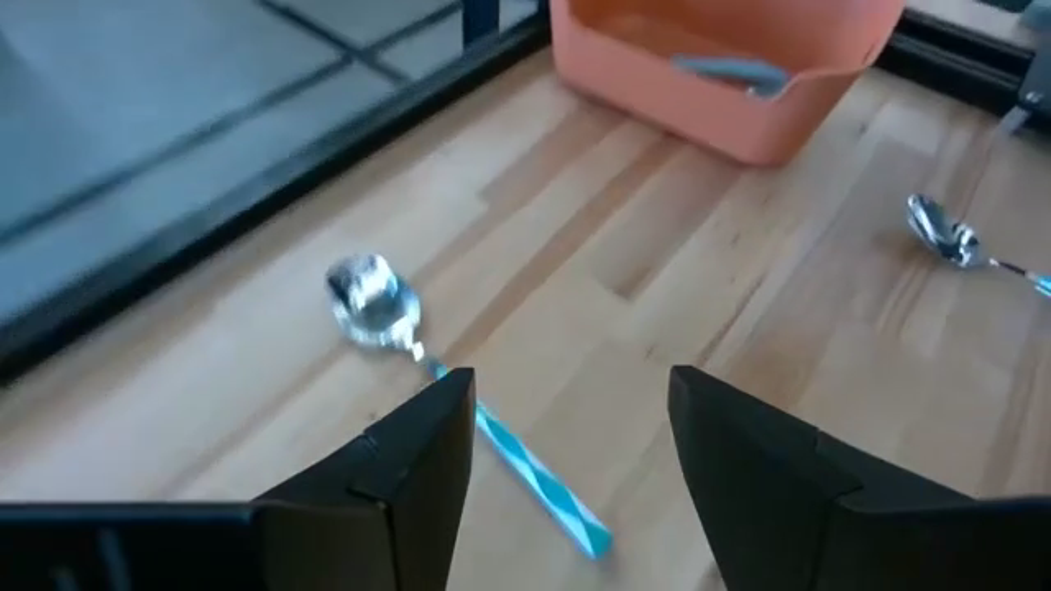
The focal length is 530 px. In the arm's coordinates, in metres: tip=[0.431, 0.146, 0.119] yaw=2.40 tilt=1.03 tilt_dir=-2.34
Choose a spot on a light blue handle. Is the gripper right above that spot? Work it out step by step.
Light blue handle: at (593, 536)
Where the gripper would land: (539, 549)
Gap right in the image ≈ 0.021 m
Gap up in the image ≈ 0.003 m
Image right, in the arm's axes = (cos(yaw), sin(yaw)) = (cos(2.40), sin(2.40)) = (-0.737, 0.675)
Image up, in the arm's axes = (-sin(yaw), cos(yaw)) = (-0.675, -0.737)
Move = gap right · image right + gap up · image up = 0.021 · (-0.737, 0.675) + 0.003 · (-0.675, -0.737) = (-0.018, 0.012) m
Target = tip + move = (0.431, 0.146) + (-0.018, 0.012) = (0.413, 0.158) m
Distance to move = √((-0.018)² + 0.012²) = 0.022 m
Lined up (within 0.02 m)? 0.022 ≥ 0.02, so no
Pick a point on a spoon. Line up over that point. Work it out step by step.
Spoon: at (378, 311)
Where the gripper would land: (539, 549)
Gap right in the image ≈ -0.077 m
Gap up in the image ≈ 0.100 m
Image right, in the arm's axes = (cos(yaw), sin(yaw)) = (cos(2.40), sin(2.40)) = (-0.737, 0.675)
Image up, in the arm's axes = (-sin(yaw), cos(yaw)) = (-0.675, -0.737)
Move = gap right · image right + gap up · image up = -0.077 · (-0.737, 0.675) + 0.100 · (-0.675, -0.737) = (-0.011, -0.126) m
Target = tip + move = (0.431, 0.146) + (-0.011, -0.126) = (0.420, 0.020) m
Distance to move = √((-0.011)² + (-0.126)²) = 0.126 m
Lined up before moving (within 0.02 m)? 0.126 ≥ 0.02, so no
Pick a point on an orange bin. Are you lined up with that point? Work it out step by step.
Orange bin: at (818, 38)
Where the gripper would land: (539, 549)
Gap right in the image ≈ 0.194 m
Gap up in the image ≈ 0.319 m
Image right, in the arm's axes = (cos(yaw), sin(yaw)) = (cos(2.40), sin(2.40)) = (-0.737, 0.675)
Image up, in the arm's axes = (-sin(yaw), cos(yaw)) = (-0.675, -0.737)
Move = gap right · image right + gap up · image up = 0.194 · (-0.737, 0.675) + 0.319 · (-0.675, -0.737) = (-0.358, -0.104) m
Target = tip + move = (0.431, 0.146) + (-0.358, -0.104) = (0.073, 0.042) m
Distance to move = √((-0.358)² + (-0.104)²) = 0.373 m
Lined up (within 0.02 m)? 0.373 ≥ 0.02, so no
